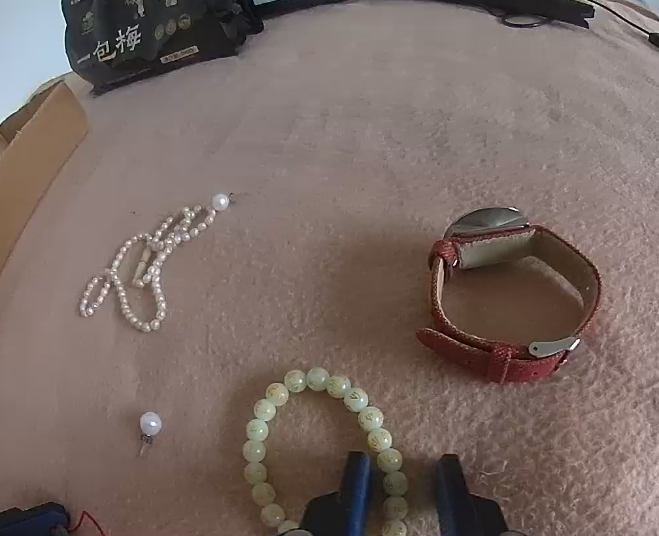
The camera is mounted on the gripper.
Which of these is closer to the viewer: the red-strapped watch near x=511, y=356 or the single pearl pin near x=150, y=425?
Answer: red-strapped watch
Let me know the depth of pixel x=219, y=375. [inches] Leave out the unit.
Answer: 5.6
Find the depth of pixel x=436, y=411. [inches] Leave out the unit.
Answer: 4.6
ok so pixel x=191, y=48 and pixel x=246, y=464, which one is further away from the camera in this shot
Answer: pixel x=191, y=48
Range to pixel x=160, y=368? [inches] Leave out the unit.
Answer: 6.0
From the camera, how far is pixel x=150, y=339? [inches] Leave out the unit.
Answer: 6.4
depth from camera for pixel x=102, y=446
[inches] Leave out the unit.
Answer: 5.5
